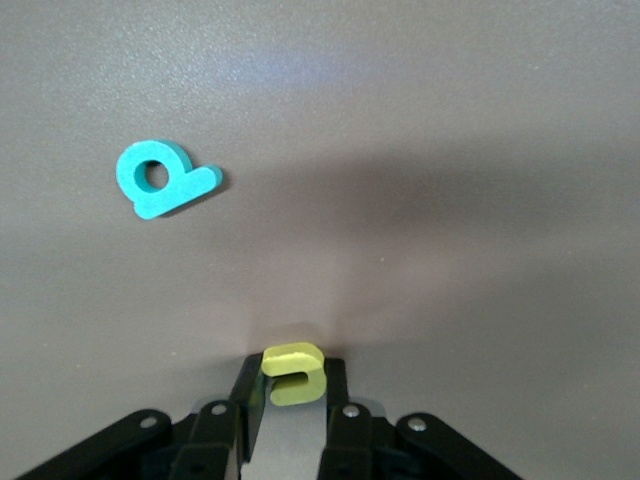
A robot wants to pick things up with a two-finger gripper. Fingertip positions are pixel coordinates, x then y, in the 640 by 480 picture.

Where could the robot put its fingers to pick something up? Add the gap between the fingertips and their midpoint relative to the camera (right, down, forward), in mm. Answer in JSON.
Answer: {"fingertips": [[134, 107], [204, 229]], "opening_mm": 47, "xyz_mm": [-53, -25, 134]}

